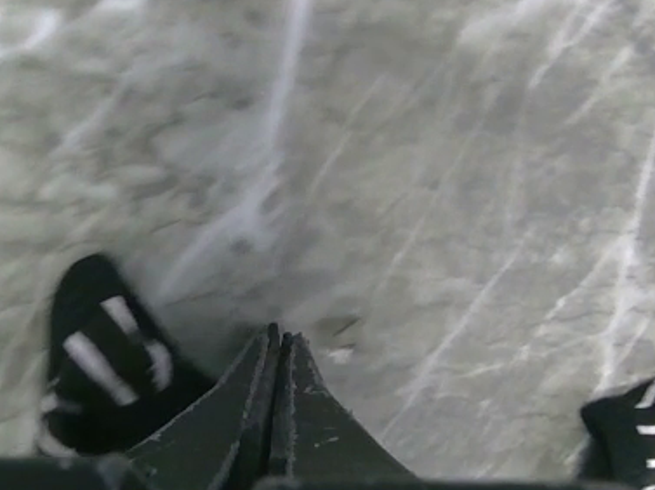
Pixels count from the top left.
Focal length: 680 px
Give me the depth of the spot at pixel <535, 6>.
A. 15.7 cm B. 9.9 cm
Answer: A.
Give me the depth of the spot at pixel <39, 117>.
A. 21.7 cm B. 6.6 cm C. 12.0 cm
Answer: C.
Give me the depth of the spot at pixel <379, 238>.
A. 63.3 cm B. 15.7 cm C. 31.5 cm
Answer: B.
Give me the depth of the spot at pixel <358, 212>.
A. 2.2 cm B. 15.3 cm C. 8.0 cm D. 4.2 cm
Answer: B.
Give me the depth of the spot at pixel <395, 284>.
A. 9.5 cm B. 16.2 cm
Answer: B.
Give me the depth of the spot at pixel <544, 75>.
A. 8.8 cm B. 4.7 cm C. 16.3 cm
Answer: C.
